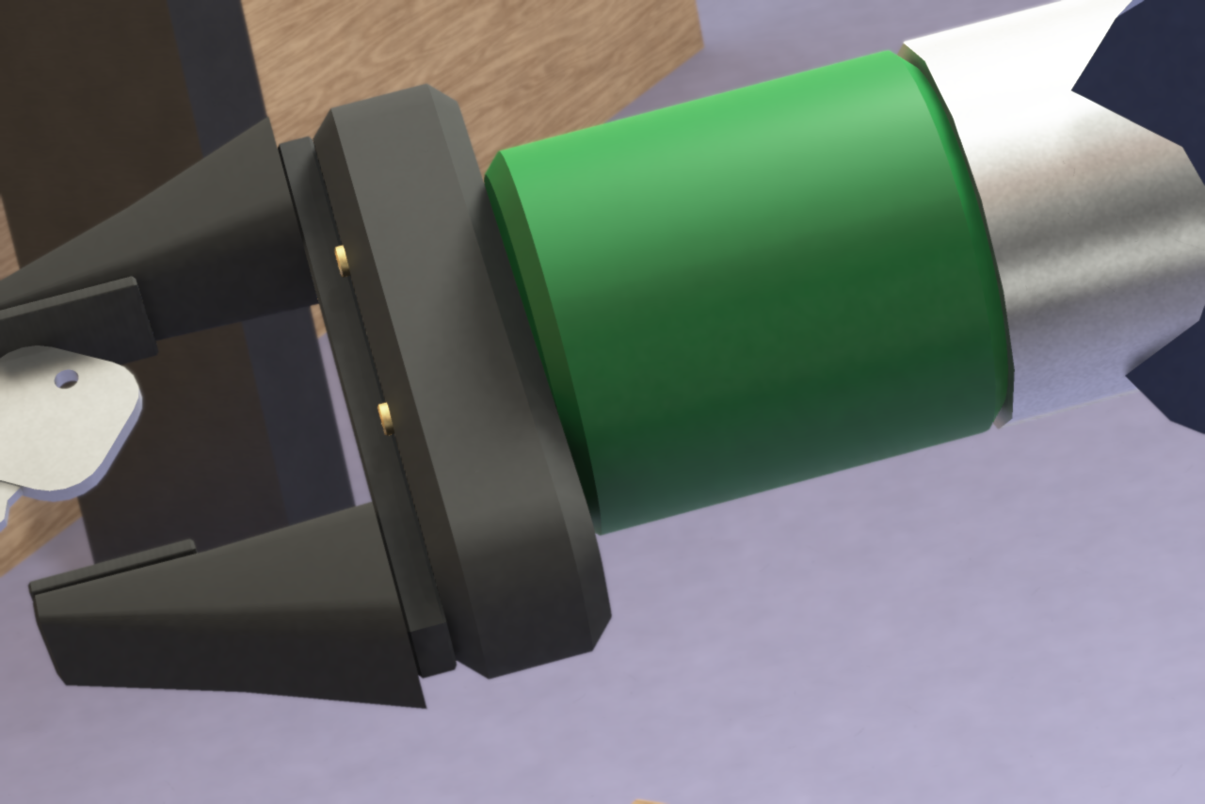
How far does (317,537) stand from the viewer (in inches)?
20.08

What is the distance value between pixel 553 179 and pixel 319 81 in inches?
149.33

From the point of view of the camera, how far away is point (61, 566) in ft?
11.853

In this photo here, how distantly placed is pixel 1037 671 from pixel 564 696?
425 millimetres

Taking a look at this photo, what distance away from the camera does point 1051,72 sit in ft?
1.728

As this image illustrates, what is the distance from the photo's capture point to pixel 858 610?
3077 mm

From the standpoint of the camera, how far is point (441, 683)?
3100 millimetres

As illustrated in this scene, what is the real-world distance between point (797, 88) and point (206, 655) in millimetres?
127

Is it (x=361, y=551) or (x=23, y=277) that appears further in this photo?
(x=23, y=277)

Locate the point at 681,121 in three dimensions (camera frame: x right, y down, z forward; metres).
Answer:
(0.012, -0.043, 0.532)

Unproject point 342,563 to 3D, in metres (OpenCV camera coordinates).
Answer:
(-0.038, 0.024, 0.506)

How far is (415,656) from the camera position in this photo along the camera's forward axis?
0.509 m

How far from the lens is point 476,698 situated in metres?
3.053

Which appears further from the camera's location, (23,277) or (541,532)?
(23,277)

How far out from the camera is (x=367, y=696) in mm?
513

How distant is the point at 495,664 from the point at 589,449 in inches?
1.39

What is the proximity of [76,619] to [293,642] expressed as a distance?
1.30 inches

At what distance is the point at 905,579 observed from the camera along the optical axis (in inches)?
123.07

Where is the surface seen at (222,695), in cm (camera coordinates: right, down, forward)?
(-35.2, 27.1, 317.6)

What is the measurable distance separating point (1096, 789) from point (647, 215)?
2182 millimetres
